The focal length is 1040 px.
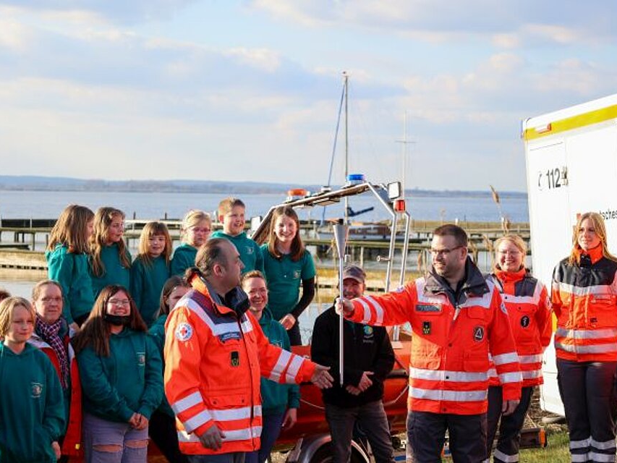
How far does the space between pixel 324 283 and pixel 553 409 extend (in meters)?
18.8

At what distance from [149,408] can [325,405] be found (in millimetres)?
1214

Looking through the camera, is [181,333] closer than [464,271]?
Yes

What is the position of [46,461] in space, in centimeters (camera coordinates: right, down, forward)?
(-149, 131, 598)

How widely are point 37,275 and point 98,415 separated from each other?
93.0ft

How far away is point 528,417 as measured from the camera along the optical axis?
34.1 ft

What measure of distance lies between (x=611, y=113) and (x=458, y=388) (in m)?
3.33

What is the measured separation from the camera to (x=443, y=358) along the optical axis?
625 centimetres

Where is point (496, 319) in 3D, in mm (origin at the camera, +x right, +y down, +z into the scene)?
(1153, 539, 6388)

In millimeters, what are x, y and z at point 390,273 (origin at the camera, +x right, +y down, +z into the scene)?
(657, 334, 8383)

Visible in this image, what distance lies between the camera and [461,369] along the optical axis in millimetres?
6250

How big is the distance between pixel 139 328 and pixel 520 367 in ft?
8.32

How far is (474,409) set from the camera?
6.28 m

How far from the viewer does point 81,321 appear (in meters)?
7.28

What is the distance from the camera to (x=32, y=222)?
59738 mm

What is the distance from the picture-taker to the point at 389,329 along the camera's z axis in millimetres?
8484

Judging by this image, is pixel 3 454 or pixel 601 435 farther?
pixel 601 435

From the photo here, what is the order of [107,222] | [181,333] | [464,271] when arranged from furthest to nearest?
[107,222] > [464,271] > [181,333]

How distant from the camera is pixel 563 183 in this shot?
30.0 ft

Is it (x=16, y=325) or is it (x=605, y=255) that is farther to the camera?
(x=605, y=255)

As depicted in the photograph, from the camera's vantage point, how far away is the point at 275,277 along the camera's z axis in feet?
27.0

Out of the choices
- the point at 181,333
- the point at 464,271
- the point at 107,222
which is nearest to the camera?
the point at 181,333

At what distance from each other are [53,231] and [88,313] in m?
0.65
